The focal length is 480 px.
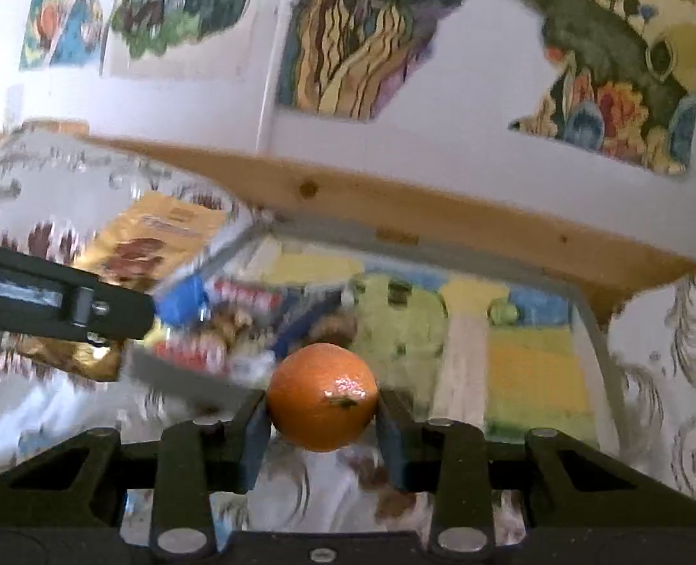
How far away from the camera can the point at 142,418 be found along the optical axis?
1.041 ft

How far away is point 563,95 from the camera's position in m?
0.496

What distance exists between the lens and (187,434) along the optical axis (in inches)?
3.46

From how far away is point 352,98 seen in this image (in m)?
0.558

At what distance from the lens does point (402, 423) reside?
0.363 feet

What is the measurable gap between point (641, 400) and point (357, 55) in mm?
485

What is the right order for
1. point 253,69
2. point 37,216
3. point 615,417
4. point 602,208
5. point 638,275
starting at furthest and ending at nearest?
point 253,69
point 602,208
point 638,275
point 37,216
point 615,417

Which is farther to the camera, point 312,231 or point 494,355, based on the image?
point 312,231

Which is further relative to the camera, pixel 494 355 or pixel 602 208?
pixel 602 208

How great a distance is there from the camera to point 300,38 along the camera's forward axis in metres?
0.552

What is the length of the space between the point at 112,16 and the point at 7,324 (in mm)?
729

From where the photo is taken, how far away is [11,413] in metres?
0.267

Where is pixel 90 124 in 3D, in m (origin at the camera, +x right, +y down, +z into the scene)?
(-0.408, -0.255, 0.656)

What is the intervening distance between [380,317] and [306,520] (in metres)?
0.220

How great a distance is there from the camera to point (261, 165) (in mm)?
535

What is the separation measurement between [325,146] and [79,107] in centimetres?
43.3

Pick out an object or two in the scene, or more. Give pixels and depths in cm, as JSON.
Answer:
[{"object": "wooden rail", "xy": [382, 206], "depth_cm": 51.5}, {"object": "grey tray", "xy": [590, 314], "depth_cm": 41.6}, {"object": "small orange mandarin", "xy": [324, 397], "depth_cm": 13.1}]

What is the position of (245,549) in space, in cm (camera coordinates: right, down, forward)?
(-1.3, 3.4, 5.3)
